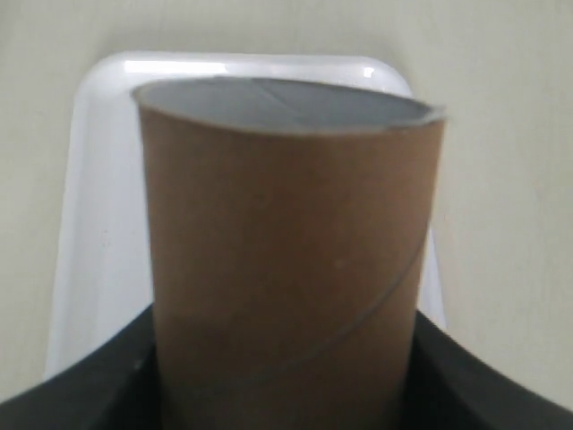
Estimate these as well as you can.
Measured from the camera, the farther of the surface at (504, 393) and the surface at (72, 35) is the surface at (72, 35).
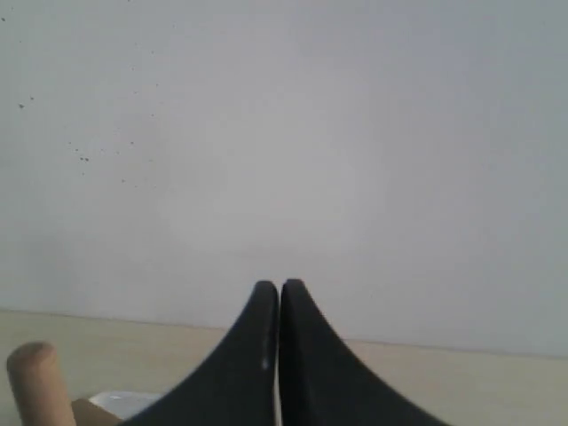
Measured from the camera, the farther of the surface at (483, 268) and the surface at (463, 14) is the surface at (483, 268).
